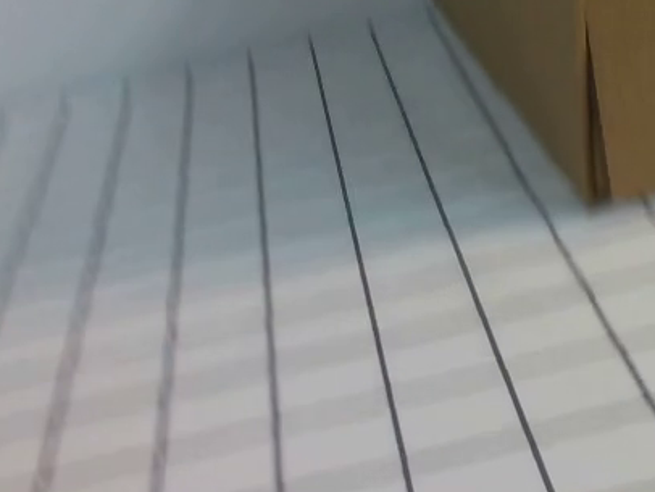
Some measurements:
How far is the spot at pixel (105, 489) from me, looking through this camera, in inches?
15.2in
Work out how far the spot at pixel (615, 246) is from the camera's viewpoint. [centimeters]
43.8cm
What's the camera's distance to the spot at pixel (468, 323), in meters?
0.417m
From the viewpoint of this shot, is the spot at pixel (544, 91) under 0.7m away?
yes
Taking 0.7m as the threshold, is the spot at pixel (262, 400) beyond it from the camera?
no
